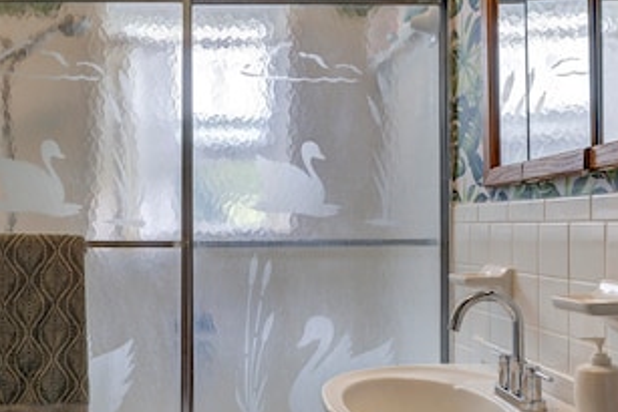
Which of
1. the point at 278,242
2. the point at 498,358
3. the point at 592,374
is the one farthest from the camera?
the point at 278,242

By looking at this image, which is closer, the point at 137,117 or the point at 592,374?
the point at 592,374

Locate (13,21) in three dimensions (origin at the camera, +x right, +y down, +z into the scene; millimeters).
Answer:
(-882, -555, 1655)

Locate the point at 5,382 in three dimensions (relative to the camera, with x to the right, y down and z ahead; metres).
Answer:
(-0.82, 0.48, 1.42)

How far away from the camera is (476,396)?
53.5 inches

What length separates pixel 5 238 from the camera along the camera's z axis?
1.48 m

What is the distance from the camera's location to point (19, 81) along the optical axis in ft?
5.41

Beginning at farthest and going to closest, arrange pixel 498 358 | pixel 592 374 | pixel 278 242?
pixel 278 242 → pixel 498 358 → pixel 592 374

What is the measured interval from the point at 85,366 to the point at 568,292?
45.4 inches

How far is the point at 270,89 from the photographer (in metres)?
1.81

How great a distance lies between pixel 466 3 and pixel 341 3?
344mm

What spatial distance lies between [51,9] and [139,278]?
0.84m

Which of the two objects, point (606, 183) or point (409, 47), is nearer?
point (606, 183)

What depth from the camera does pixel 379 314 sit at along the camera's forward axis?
1844 mm

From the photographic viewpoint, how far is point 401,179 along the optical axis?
1873 mm

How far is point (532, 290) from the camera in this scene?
1413mm

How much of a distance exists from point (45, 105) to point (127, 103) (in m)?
0.25

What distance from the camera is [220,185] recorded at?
5.76 feet

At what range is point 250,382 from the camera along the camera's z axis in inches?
68.9

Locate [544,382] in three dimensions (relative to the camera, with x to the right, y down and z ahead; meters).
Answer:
(0.48, 0.38, 1.34)

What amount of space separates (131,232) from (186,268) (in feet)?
0.64

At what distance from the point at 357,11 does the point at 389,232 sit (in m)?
0.67
